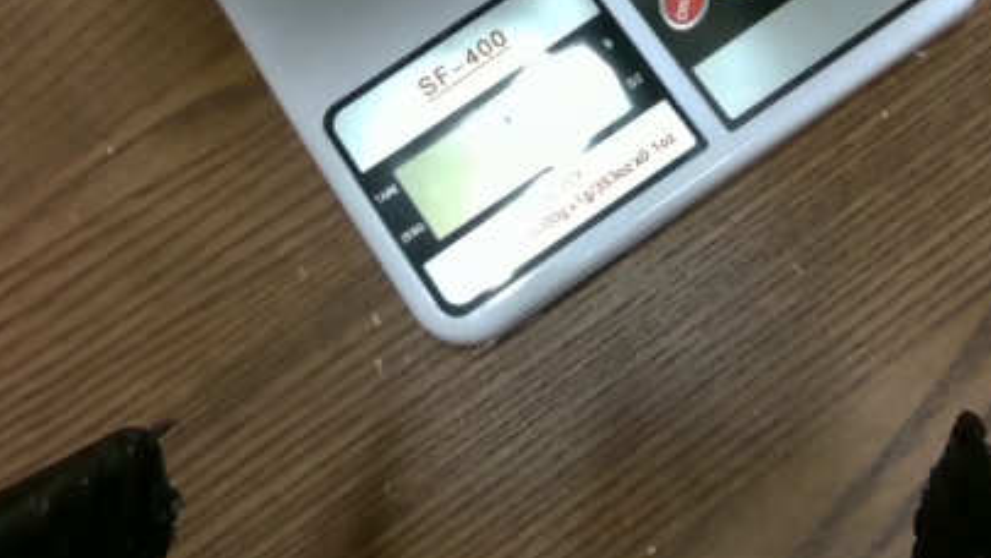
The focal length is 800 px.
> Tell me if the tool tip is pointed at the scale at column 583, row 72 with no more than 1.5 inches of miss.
yes
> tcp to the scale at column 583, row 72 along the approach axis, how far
About 101 millimetres.
